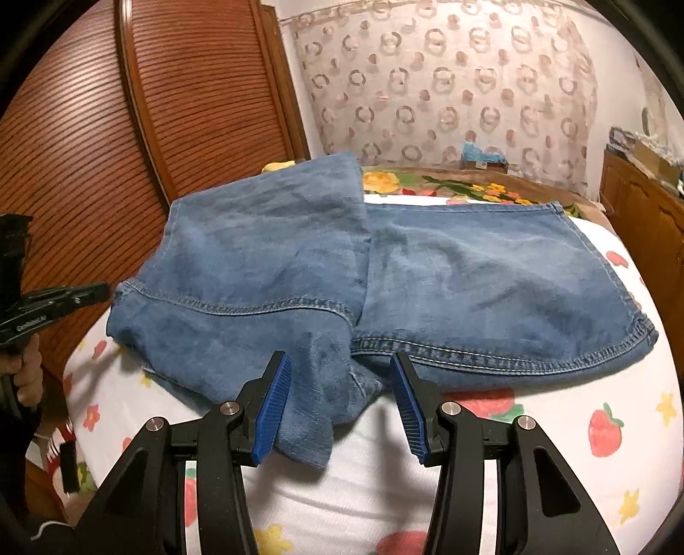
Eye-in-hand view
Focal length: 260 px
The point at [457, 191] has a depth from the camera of 102.9 centimetres.
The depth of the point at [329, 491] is 11.8 centimetres.
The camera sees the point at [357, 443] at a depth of 13.6 centimetres.
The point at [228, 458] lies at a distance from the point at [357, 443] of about 9.7 centimetres.
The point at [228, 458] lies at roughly 5.8 centimetres from the camera.
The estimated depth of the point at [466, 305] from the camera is 17.4 centimetres.
